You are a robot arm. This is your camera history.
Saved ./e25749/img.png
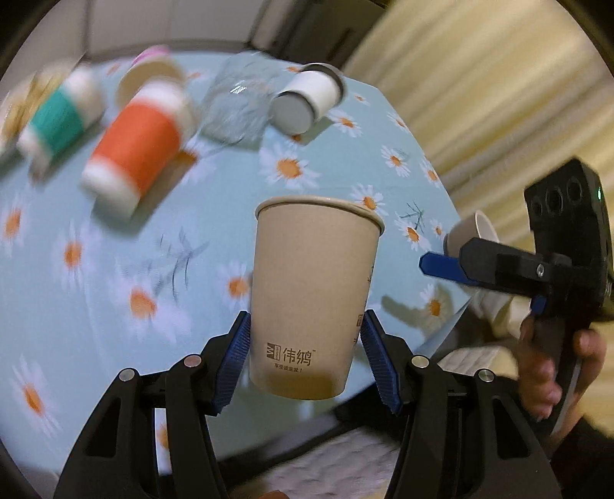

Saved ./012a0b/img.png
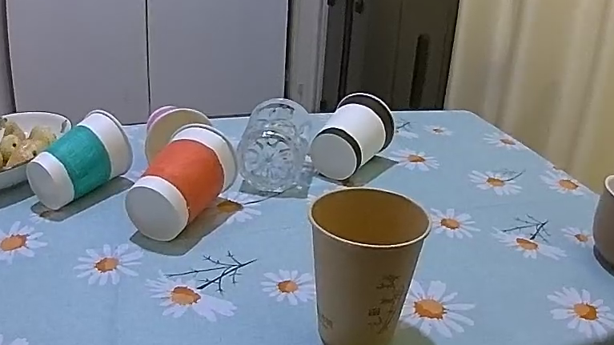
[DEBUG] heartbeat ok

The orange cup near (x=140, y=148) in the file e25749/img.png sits 4.6 inches from the camera.
